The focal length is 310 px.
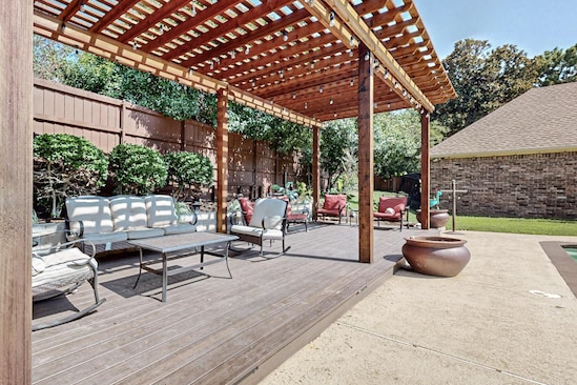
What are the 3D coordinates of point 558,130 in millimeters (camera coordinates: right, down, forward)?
(10215, -2339, 12109)

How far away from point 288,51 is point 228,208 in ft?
13.1

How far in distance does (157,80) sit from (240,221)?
4469 millimetres

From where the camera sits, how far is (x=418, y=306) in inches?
136

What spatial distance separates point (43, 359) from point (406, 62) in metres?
5.99

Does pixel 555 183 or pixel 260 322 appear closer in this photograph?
pixel 260 322

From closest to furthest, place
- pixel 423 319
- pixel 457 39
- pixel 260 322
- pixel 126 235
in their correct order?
1. pixel 260 322
2. pixel 423 319
3. pixel 126 235
4. pixel 457 39

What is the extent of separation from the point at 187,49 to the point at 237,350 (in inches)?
164

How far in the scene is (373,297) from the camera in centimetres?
369

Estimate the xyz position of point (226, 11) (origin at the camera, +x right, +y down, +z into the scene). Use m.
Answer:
(-0.74, -2.14, 3.56)

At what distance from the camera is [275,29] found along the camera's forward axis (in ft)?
13.1

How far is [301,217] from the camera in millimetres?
6595

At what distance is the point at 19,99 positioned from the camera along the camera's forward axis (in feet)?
3.46

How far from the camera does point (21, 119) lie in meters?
1.07

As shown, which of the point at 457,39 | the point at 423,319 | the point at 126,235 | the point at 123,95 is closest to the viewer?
the point at 423,319

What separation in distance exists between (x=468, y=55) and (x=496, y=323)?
27.6 metres

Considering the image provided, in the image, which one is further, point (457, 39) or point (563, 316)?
point (457, 39)

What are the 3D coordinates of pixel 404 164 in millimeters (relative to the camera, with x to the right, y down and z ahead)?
(5865, -1427, 15935)

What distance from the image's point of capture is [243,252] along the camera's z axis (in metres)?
4.97

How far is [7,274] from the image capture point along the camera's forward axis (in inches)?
41.2

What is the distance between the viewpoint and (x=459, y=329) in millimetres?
2907

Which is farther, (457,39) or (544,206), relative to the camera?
(457,39)

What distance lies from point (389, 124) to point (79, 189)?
14773 mm
